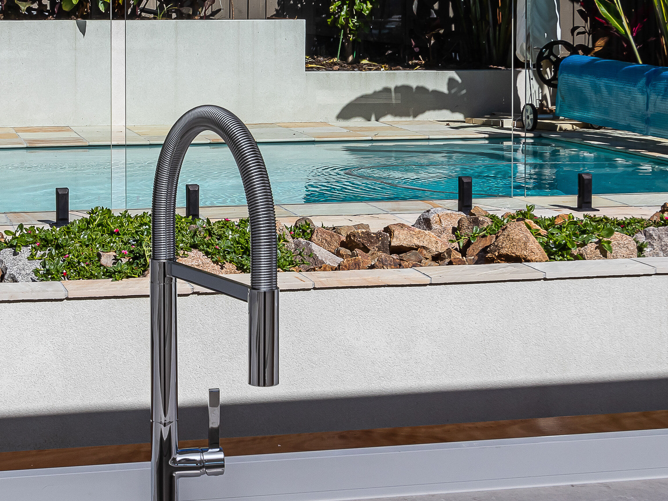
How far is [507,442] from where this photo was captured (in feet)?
5.00

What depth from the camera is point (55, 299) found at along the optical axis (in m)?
3.15

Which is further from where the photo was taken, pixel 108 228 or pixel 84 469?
pixel 108 228

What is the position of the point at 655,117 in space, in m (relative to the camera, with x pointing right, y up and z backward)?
(1.28, 0.53, -5.51)

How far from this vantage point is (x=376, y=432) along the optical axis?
166cm

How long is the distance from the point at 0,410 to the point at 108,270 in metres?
0.66

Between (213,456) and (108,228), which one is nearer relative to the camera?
(213,456)

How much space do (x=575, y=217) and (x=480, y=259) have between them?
25.4 inches

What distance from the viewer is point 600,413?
10.5ft

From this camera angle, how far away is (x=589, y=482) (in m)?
1.52

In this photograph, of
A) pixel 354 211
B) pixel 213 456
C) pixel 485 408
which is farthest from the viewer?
pixel 354 211

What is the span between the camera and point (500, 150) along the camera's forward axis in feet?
16.5

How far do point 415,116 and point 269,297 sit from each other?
3.94 m

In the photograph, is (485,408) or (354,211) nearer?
(485,408)

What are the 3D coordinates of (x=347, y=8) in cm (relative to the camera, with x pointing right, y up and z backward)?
(5, 93, -516)

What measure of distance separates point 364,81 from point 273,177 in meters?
0.62

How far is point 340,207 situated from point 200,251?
81 cm

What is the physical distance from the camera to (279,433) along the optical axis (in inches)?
136

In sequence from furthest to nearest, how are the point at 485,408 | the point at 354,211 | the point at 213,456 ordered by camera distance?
1. the point at 354,211
2. the point at 485,408
3. the point at 213,456

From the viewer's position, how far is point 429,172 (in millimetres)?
5019

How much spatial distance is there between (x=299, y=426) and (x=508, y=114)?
82.5 inches

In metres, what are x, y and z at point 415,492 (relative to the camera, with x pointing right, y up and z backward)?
(0.09, -0.26, -1.47)

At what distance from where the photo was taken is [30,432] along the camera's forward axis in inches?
126
